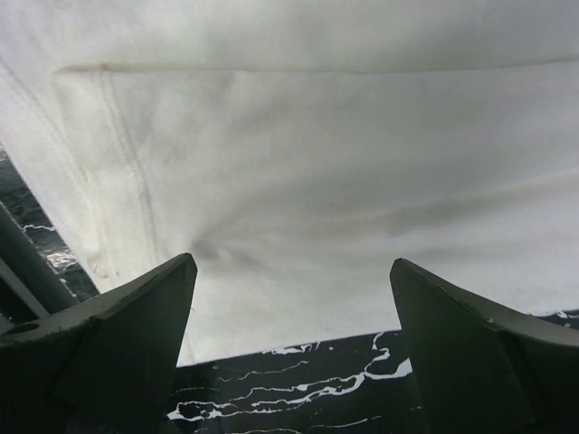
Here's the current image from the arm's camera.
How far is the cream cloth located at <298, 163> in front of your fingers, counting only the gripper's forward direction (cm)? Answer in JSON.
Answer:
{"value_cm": 3.0}
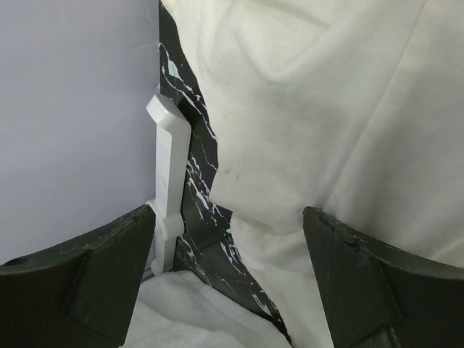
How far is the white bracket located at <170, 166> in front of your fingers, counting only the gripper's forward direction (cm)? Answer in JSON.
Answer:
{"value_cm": 9.5}
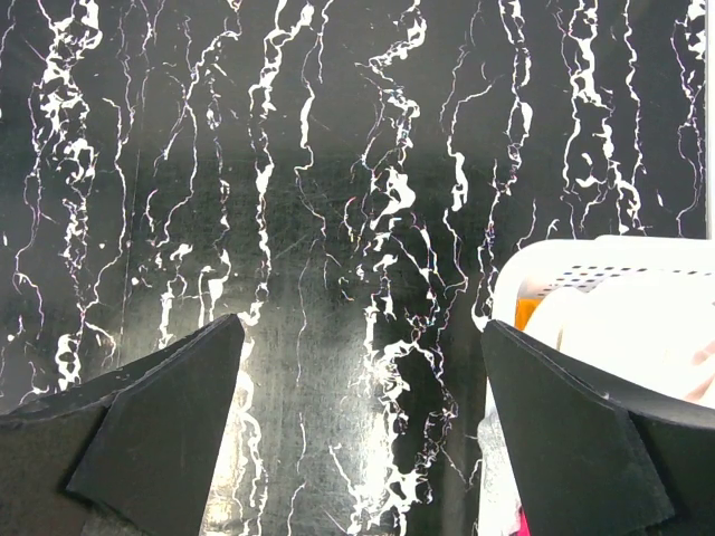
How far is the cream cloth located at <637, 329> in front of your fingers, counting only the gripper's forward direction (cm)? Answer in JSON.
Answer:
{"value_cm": 6.6}
